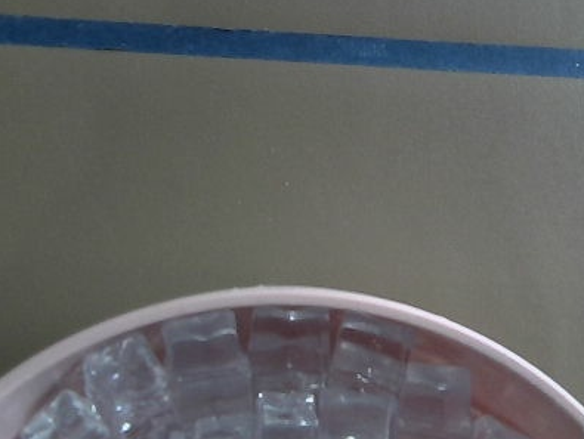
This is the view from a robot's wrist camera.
Q: From where this photo was taken, how far away is pixel column 357, row 228?
1. 11 cm
2. 53 cm
3. 25 cm
A: 3
Q: From where this photo was taken, how far away is pixel column 358, row 18?
1. 37 cm
2. 24 cm
A: 2
Q: From where this photo was taken, how far away is pixel column 185, row 200?
1. 4 cm
2. 25 cm
3. 13 cm
4. 7 cm
A: 2
Q: From where this photo was taken, how far away is pixel column 105, row 220?
1. 46 cm
2. 86 cm
3. 25 cm
4. 159 cm
A: 3
